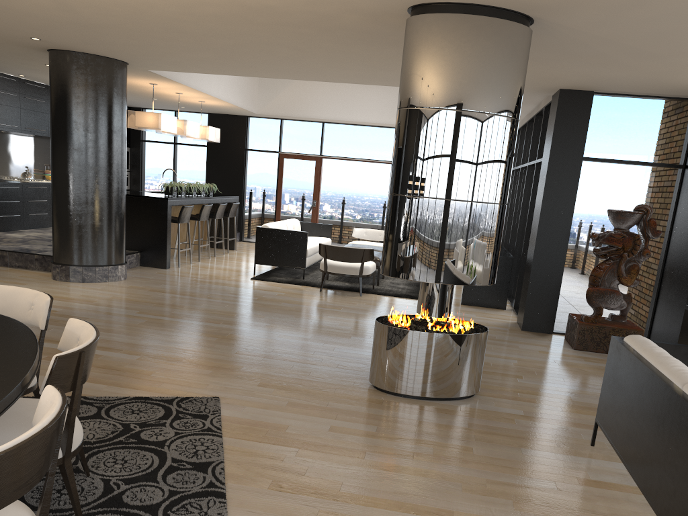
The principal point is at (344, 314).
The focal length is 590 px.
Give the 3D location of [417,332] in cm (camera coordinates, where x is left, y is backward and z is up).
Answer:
(-54, -432, -13)

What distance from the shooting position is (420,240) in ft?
13.7

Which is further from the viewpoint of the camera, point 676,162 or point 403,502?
point 676,162

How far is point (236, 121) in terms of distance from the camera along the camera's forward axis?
1291cm

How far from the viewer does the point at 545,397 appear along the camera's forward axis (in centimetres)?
477

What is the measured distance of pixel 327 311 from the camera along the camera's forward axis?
282 inches

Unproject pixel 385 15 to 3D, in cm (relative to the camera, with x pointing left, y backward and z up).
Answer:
(-30, -428, 216)

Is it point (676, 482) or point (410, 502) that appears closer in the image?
point (676, 482)

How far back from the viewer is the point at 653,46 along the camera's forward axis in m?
4.45

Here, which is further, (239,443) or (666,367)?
(239,443)

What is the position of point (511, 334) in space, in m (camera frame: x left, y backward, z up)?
(-1.93, -6.81, -0.23)

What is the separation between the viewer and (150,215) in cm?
890

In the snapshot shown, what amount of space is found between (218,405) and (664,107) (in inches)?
226

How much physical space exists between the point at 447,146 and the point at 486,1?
91 cm

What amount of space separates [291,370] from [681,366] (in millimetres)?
2846

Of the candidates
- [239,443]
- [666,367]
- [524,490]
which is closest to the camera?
[666,367]

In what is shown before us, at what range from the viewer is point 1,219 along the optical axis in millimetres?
9766

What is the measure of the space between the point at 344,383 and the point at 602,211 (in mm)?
4010

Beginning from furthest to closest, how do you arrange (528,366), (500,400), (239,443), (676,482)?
(528,366) → (500,400) → (239,443) → (676,482)

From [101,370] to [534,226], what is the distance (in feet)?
16.7

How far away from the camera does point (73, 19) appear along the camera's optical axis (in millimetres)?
5317

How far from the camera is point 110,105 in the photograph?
725 centimetres

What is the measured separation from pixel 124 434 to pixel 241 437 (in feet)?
2.18
